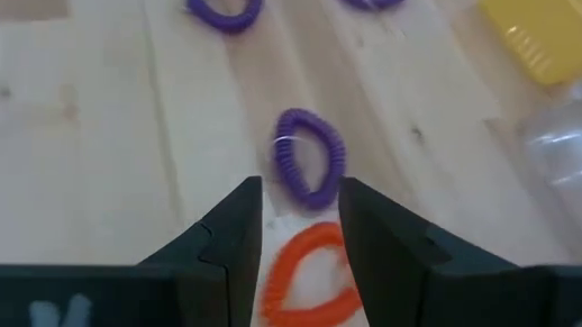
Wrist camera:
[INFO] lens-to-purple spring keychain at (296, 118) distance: 0.201 m.
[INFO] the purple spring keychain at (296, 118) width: 0.038 m.
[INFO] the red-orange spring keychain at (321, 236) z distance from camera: 0.174 m.
